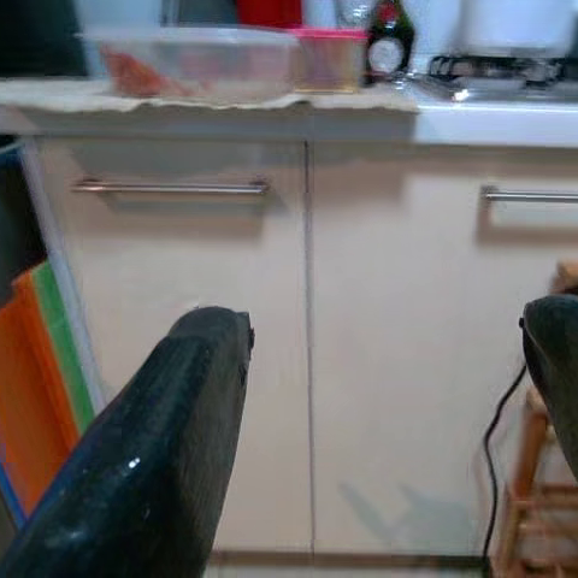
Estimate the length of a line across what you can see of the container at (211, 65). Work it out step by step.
True size ≈ 18.6 cm
Edge pixels: (106, 65), (292, 65)
Size in the image = 292 - 106 = 186 px
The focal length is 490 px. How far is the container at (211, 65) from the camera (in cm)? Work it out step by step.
Distance = focal length * true size / size in the image = 490 * 18.6 / 186 = 49.0 cm
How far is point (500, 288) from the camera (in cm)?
59.0
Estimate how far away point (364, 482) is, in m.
0.75
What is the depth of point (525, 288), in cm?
58.9
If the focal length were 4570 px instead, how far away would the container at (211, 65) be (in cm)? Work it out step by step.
Distance = focal length * true size / size in the image = 4570 * 18.6 / 186 = 457.0 cm
